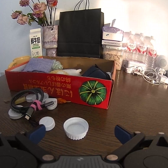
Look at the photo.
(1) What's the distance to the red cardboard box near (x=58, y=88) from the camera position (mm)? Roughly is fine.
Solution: Approximately 253 mm.
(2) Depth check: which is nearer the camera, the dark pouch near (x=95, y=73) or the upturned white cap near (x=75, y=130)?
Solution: The upturned white cap.
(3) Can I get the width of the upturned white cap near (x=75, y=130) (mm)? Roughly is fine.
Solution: Approximately 42 mm.
